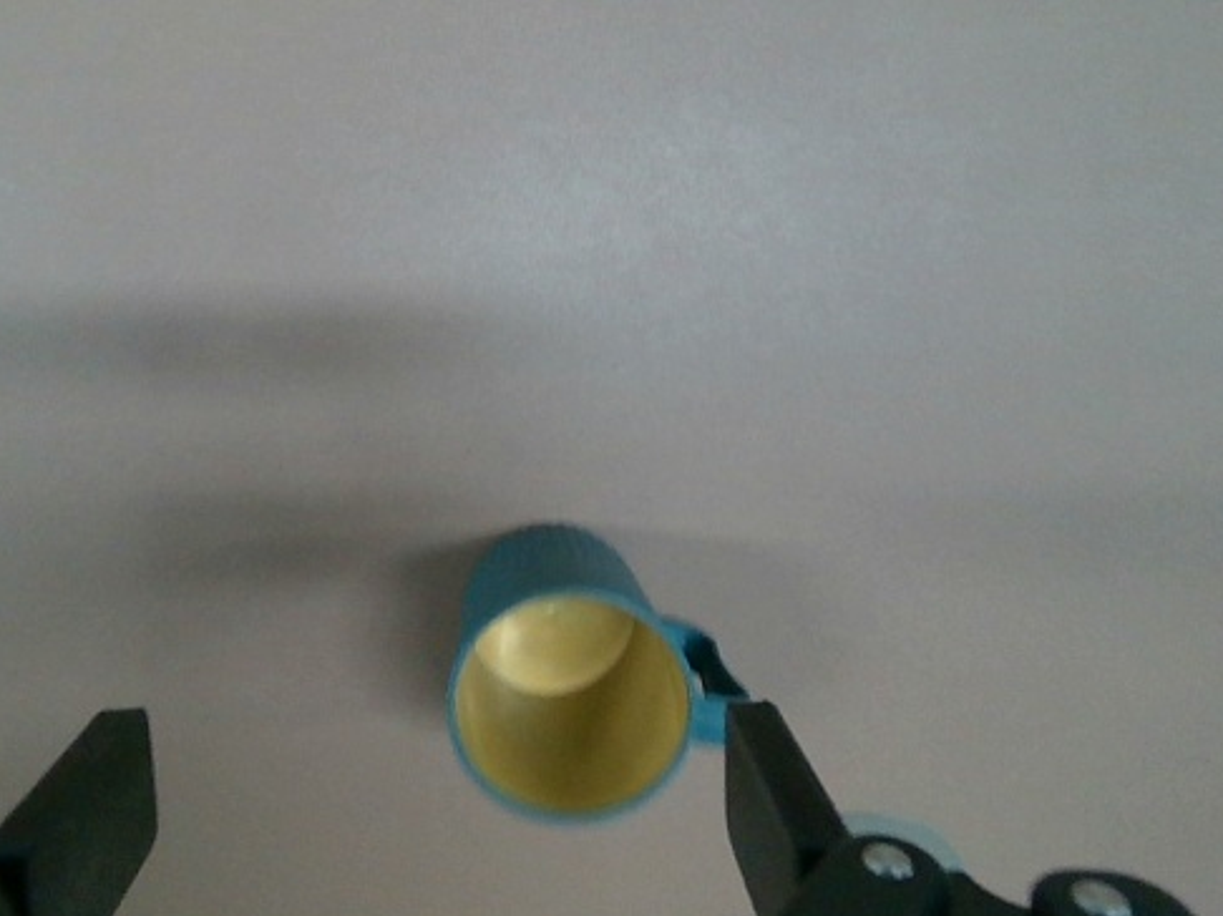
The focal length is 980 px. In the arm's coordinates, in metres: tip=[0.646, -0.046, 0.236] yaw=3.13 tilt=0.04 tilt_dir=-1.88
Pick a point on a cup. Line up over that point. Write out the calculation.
Cup: pixel (582, 700)
Going straight down, the gripper lands at: (469, 462)
Offset right in the image ~ 0.045 m
Offset up in the image ~ -0.098 m
Image right, in the arm's axes = (cos(yaw), sin(yaw)) = (cos(3.13), sin(3.13)) = (-1.000, 0.012)
Image up, in the arm's axes = (-sin(yaw), cos(yaw)) = (-0.012, -1.000)
Move = offset right * image right + offset up * image up = 0.045 * (-1.000, 0.012) + (-0.098) * (-0.012, -1.000) = (-0.044, 0.099) m
New position = tip + move = (0.646, -0.046) + (-0.044, 0.099) = (0.602, 0.053) m
Length of the move = sqrt((-0.044)**2 + 0.099**2) = 0.108 m
Lined up before the move (within 0.02 m)? 0.108 >= 0.02, so no
